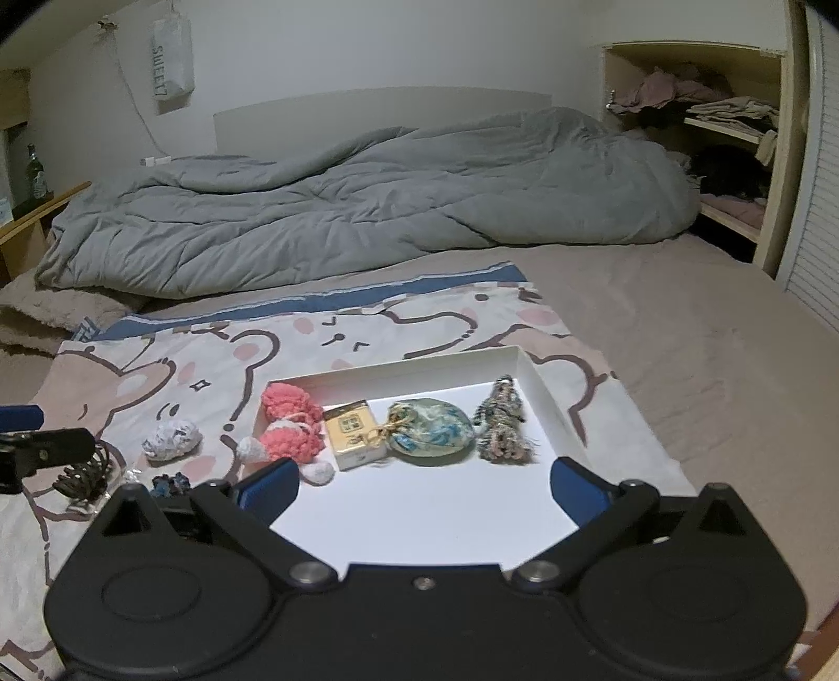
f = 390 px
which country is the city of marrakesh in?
morocco
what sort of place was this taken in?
a bedroom, on a bed
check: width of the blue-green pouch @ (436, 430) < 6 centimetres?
No.
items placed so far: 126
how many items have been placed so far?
126 items
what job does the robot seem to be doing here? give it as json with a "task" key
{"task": "sorting small items into a white box"}
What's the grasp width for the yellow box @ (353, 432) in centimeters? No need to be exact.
Approximately 6 centimetres.
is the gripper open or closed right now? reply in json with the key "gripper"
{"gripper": "open"}
